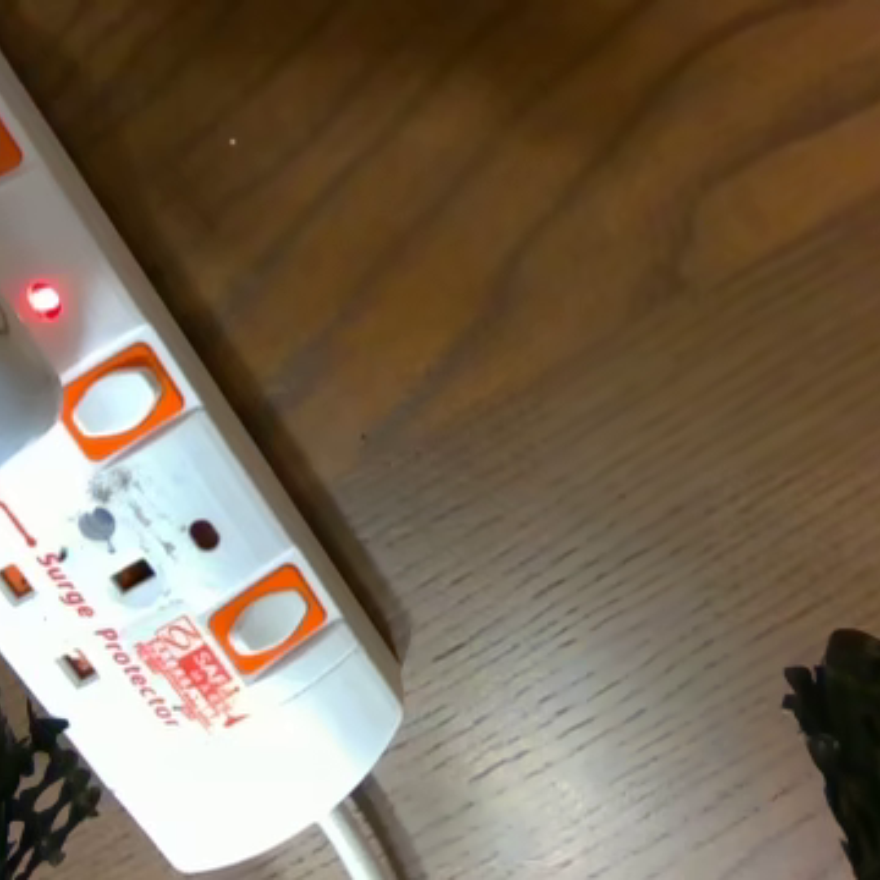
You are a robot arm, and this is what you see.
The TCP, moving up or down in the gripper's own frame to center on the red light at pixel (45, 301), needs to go 0.033 m up.
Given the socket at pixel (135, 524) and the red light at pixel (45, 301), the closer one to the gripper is the socket.
